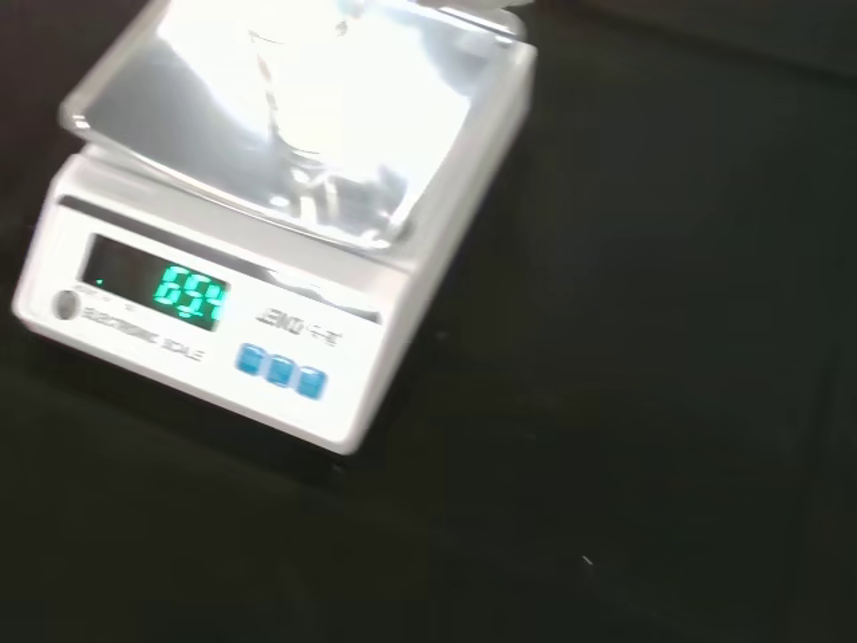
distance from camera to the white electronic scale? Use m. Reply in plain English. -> Measured from the camera, the white electronic scale is 0.381 m away.
